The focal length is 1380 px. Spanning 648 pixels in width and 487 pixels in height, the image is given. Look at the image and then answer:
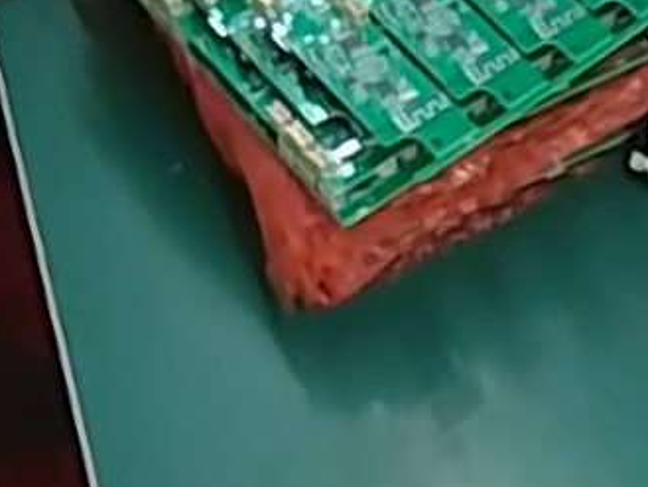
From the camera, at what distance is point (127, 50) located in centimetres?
48.1

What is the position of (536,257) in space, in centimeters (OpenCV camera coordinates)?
(6.7, 0.4, 42.8)

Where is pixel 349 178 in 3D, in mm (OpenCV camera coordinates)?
(7, -17, 363)

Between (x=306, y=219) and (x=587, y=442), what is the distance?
103 millimetres

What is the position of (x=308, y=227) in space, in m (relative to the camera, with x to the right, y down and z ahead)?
(-0.004, -0.004, 0.375)

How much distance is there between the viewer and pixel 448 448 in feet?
1.296

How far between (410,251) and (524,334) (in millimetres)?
44

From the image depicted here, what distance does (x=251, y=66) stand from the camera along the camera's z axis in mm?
377

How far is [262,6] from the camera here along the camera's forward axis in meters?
0.371

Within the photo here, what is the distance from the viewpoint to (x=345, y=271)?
0.397 m

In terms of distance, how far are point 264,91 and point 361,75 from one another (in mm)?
30

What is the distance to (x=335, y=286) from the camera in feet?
1.322

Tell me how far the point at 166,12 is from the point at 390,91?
77 millimetres

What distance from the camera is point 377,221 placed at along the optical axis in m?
0.379

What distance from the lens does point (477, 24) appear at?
1.201 ft

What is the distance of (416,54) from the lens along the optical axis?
0.363 metres
